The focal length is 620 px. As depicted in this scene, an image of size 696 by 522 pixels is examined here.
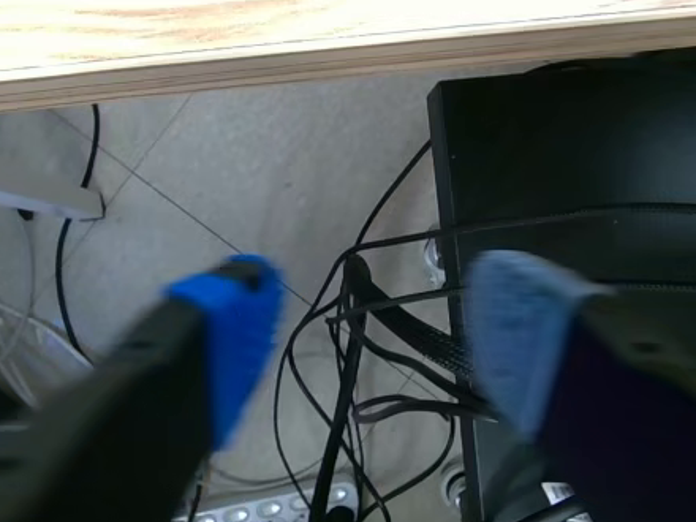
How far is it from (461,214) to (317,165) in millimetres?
490

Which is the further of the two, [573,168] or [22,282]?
[22,282]

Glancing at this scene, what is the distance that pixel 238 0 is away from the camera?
0.291ft

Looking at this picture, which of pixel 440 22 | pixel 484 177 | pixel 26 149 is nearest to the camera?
pixel 440 22

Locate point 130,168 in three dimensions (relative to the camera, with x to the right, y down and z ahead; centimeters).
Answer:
(-27.5, -11.7, 77.4)

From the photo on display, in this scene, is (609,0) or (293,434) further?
(293,434)

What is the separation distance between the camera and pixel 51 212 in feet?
2.190

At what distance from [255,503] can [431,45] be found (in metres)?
0.765

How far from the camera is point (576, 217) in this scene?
1.042ft

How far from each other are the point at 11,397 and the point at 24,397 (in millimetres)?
16

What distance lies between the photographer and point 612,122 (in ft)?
1.054

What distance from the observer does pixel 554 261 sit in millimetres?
319

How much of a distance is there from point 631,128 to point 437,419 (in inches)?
21.72

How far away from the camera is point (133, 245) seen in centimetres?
77.6

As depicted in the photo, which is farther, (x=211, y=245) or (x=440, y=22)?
(x=211, y=245)

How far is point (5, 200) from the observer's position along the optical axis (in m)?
0.548

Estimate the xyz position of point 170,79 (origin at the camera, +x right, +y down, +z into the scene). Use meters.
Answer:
(-0.028, -0.028, 0.095)

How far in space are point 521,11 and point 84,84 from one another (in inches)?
2.60

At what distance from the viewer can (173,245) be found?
2.558 feet

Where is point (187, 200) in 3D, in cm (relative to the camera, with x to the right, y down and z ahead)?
(-20.3, -7.7, 77.9)

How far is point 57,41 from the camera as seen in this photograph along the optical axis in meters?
0.086

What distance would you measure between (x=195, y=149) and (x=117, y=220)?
0.436ft

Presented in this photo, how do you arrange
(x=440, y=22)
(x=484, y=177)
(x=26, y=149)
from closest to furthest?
(x=440, y=22) < (x=484, y=177) < (x=26, y=149)
